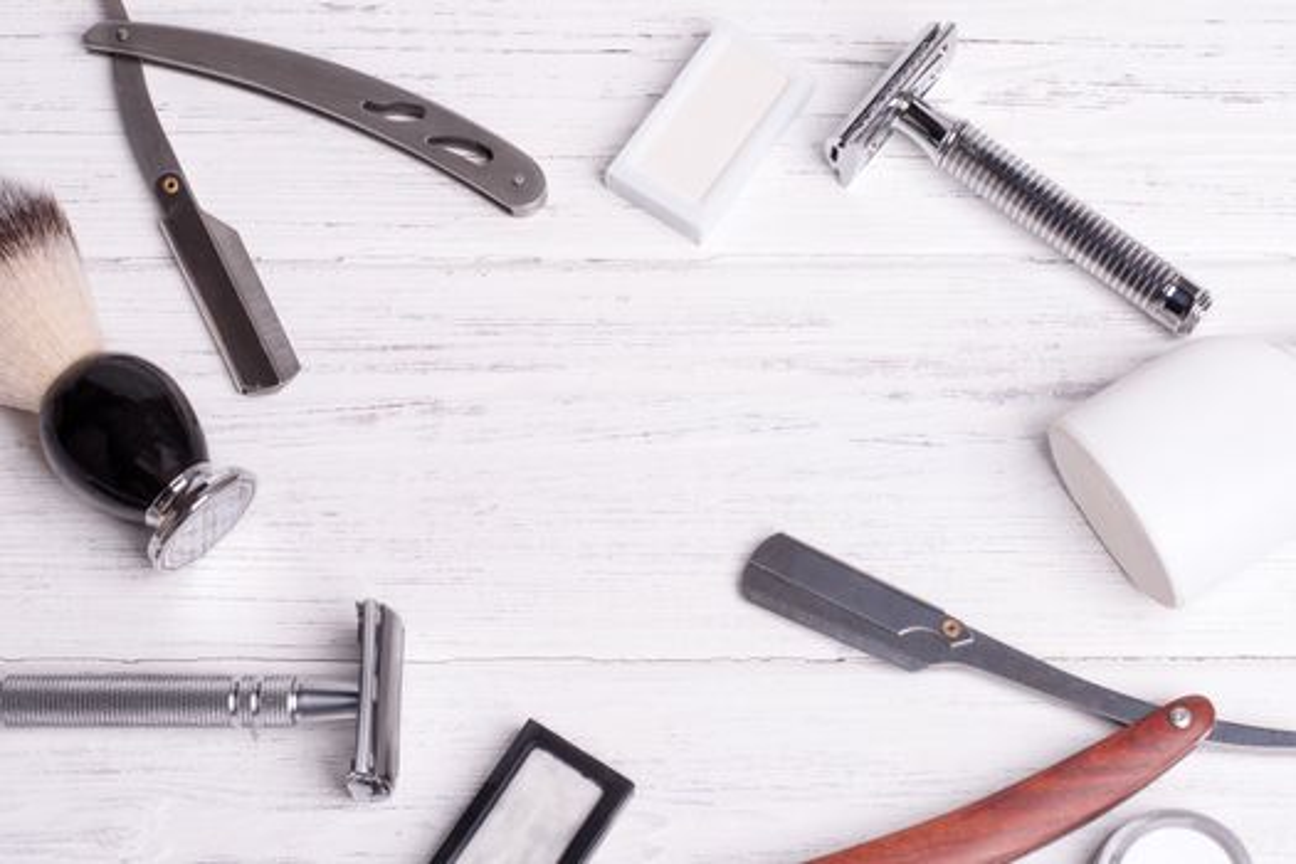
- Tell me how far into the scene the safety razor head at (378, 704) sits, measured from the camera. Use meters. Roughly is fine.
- 0.51 m.
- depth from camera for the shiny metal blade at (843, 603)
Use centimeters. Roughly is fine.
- 53 cm.
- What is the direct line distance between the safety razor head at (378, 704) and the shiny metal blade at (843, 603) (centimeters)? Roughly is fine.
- 10 cm.
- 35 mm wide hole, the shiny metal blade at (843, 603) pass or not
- Yes.
